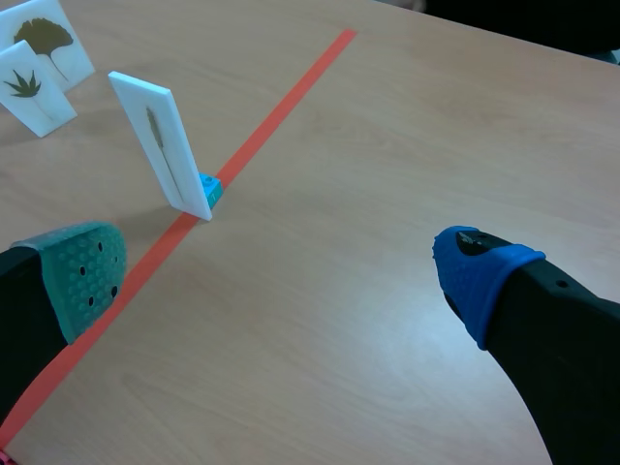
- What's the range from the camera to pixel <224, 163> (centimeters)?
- 42.1 centimeters
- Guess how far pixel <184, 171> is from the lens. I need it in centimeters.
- 32.2 centimeters
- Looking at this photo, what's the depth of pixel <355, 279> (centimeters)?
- 34.9 centimeters
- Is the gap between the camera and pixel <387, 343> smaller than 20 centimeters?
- No
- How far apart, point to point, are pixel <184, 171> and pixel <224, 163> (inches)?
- 4.0 inches
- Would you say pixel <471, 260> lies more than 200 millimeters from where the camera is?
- No
